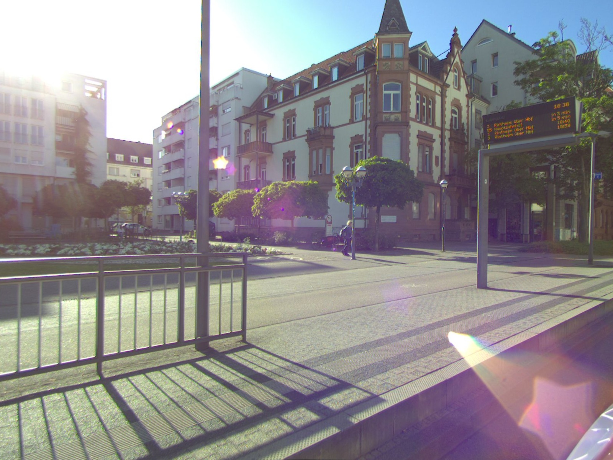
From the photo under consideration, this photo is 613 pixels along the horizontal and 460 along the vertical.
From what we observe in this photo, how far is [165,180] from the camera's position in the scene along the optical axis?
213 ft

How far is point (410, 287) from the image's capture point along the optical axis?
25.6 ft

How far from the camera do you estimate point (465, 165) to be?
35.0 metres

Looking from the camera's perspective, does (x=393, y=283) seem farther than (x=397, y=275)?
No

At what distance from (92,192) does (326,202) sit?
1721cm

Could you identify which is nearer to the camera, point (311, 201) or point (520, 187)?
point (311, 201)

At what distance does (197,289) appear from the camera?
8616mm

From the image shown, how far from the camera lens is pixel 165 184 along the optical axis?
6504cm

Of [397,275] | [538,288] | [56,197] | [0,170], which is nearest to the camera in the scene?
[538,288]

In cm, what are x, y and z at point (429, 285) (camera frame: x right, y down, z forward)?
(266, 114, 821)

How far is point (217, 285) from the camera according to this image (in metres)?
9.30

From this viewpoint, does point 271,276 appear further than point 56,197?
No

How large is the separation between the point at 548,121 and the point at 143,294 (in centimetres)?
858

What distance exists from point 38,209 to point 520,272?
140 feet

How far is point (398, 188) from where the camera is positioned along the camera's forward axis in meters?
19.5

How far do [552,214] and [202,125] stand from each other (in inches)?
1508

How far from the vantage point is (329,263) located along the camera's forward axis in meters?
14.1

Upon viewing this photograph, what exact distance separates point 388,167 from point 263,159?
23.8m

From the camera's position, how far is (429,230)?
3185 centimetres

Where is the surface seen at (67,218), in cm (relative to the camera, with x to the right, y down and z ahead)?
(-2924, -136, 4668)

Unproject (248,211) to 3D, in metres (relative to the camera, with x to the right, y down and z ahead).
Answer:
(-5.00, -1.52, 32.73)

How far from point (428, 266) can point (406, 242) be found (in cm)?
1465

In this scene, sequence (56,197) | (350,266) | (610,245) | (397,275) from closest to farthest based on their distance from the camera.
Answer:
(397,275)
(350,266)
(610,245)
(56,197)
